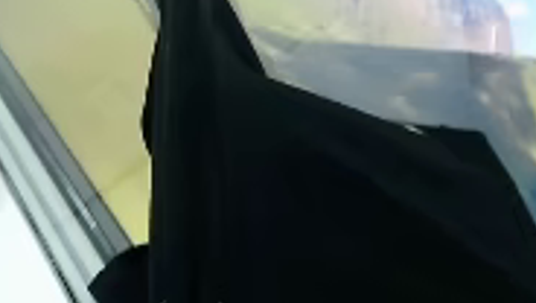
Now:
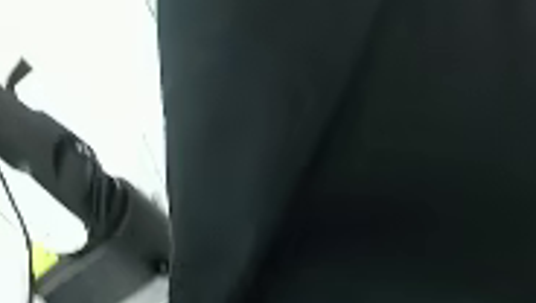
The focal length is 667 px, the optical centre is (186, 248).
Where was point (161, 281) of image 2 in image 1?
out of view
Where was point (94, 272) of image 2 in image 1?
out of view
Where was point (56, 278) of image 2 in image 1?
out of view
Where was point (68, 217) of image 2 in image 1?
out of view
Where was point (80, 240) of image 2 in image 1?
out of view
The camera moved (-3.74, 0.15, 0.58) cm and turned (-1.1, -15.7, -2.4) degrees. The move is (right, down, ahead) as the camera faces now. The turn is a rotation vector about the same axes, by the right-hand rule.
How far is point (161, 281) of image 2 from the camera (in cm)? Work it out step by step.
Same point in image 1: out of view, so can't triangulate
Depth by eye ≈ 69.2 cm
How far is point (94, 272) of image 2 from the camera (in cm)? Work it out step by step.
Same point in image 1: out of view, so can't triangulate
Depth by eye ≈ 70.0 cm
